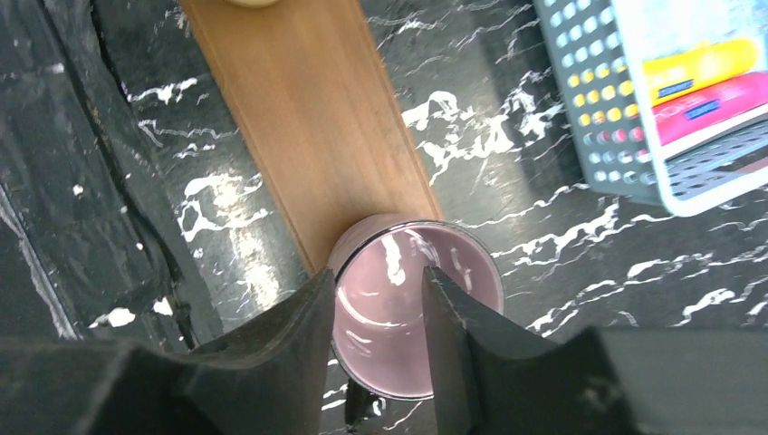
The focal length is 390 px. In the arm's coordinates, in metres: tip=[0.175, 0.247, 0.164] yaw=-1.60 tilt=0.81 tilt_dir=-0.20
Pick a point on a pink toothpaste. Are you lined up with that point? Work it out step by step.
Pink toothpaste: pixel (724, 100)
Spot straight below the gripper: (367, 257)
Gap right in the image: about 0.288 m
Gap up in the image: about 0.099 m
Image right, in the arm's axes = (cos(yaw), sin(yaw)) = (cos(-1.60), sin(-1.60)) = (-0.029, -1.000)
Image up, in the arm's axes = (-sin(yaw), cos(yaw)) = (1.000, -0.029)
Move = gap right * image right + gap up * image up = 0.288 * (-0.029, -1.000) + 0.099 * (1.000, -0.029) = (0.091, -0.291) m
Goal = tip + move = (0.175, 0.247) + (0.091, -0.291) = (0.266, -0.044) m
Length of the move = sqrt(0.091^2 + (-0.291)^2) = 0.305 m
Lined up (within 0.02 m)? 0.305 >= 0.02, so no
